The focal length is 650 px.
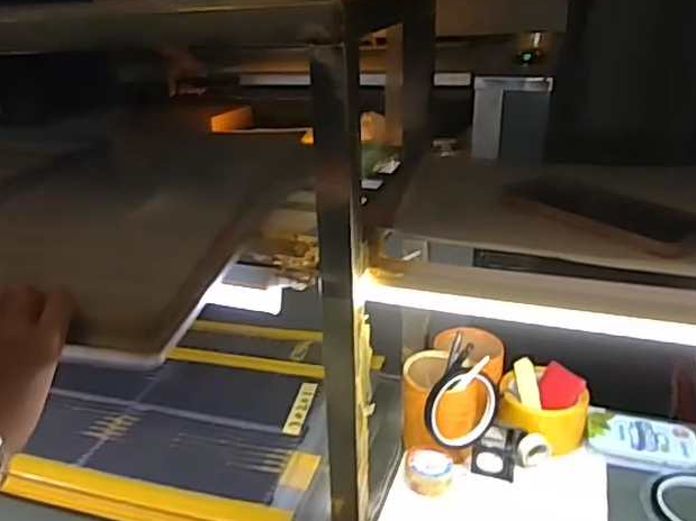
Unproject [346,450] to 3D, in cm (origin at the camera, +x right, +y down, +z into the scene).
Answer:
(-0.2, 17.6, 60.6)

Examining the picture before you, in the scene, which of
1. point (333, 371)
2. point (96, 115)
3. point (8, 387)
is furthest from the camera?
point (96, 115)

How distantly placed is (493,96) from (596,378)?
0.747 meters

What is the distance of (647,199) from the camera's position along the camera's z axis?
0.573m

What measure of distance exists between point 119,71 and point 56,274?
1.144 m

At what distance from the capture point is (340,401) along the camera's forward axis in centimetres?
58.1

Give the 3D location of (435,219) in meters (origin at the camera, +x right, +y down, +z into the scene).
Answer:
(0.074, -0.036, 0.570)

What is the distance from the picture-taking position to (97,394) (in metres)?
0.874

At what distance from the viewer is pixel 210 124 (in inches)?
96.64

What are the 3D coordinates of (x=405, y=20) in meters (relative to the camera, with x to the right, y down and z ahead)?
(0.060, -0.259, 0.704)

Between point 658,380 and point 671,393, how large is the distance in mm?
42

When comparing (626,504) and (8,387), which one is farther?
(626,504)

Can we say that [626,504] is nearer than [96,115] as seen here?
Yes

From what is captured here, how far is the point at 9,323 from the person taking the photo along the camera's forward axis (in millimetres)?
374

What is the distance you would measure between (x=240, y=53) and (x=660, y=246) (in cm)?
162.6

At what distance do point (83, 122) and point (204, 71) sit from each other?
438mm

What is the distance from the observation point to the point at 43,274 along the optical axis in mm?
664

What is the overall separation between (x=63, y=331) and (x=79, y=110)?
1.363 metres

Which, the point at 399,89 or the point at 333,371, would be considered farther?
the point at 399,89

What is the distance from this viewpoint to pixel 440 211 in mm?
580

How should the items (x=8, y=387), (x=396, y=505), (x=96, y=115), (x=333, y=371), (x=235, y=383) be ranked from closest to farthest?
1. (x=8, y=387)
2. (x=333, y=371)
3. (x=396, y=505)
4. (x=235, y=383)
5. (x=96, y=115)

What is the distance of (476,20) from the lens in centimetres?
238.6

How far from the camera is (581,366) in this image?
170.9 centimetres
